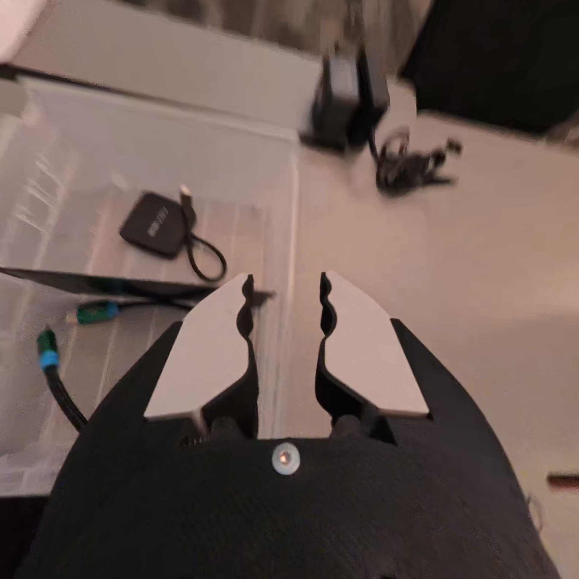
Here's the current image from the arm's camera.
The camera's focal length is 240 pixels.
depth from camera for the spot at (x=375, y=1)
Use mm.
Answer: approximately 1669mm
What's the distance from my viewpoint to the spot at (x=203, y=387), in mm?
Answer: approximately 69mm
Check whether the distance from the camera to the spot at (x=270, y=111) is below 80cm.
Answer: yep
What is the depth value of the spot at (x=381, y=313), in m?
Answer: approximately 0.10m
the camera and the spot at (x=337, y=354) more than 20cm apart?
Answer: nope
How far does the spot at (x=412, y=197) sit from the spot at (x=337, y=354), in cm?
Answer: approximately 36cm
